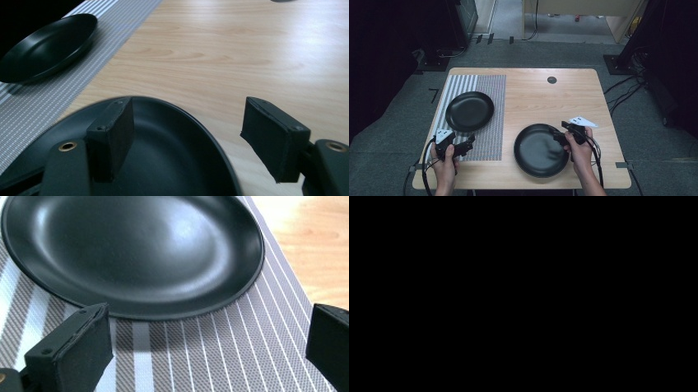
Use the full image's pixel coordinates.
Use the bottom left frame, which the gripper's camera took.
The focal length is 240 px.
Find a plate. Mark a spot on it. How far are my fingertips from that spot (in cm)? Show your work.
Where the fingertips would meet: at (208, 317), depth ≈ 11.4 cm
Plate: at (131, 240), depth ≈ 21.4 cm
Forward = object depth - fingertip depth = 21.4 - 11.4 = 10.0 cm
Right of the fingertips ≈ -6.0 cm
Down from the fingertips ≈ -6.2 cm
Straight-line distance = √(forward² + right² + down²) = √(10.0² + (-6.0)² + (-6.2)²) = 13.2 cm
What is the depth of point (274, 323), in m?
0.199
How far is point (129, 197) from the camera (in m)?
0.243
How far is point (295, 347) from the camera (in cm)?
18.9
